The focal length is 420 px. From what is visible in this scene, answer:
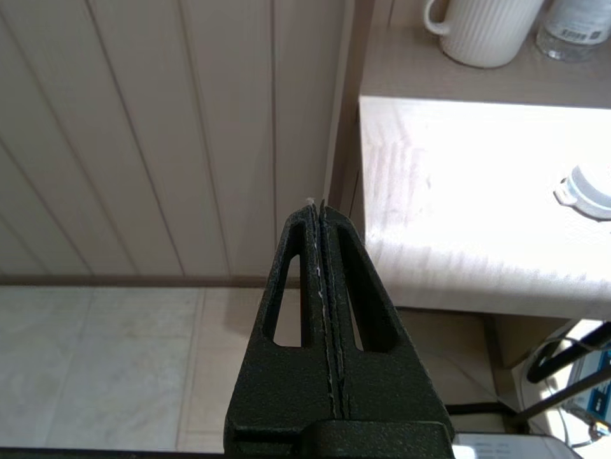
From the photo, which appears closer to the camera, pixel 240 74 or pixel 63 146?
pixel 240 74

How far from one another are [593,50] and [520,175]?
0.242 meters

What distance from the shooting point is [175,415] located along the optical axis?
2.972ft

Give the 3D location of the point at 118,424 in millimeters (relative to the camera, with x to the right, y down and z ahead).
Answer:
(-424, 441, 892)

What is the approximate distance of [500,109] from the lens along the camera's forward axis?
1.441 feet

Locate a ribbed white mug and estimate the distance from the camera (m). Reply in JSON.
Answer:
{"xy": [484, 32], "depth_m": 0.456}

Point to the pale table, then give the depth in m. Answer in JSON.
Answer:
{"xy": [445, 255], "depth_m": 0.331}

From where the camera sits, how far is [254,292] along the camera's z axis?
1.104 meters

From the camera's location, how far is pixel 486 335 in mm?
1059

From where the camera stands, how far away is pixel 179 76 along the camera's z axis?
0.629 meters

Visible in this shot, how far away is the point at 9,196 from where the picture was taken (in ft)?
2.739

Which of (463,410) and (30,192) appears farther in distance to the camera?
(463,410)

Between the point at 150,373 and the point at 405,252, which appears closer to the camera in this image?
the point at 405,252

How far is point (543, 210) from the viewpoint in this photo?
13.93 inches

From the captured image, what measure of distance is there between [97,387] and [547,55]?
106.8 cm

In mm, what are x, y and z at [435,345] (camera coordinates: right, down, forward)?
(319, 288, 1039)

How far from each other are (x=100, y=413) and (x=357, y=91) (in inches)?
35.70

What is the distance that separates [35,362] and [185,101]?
0.785 metres

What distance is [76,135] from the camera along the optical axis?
71.2 cm
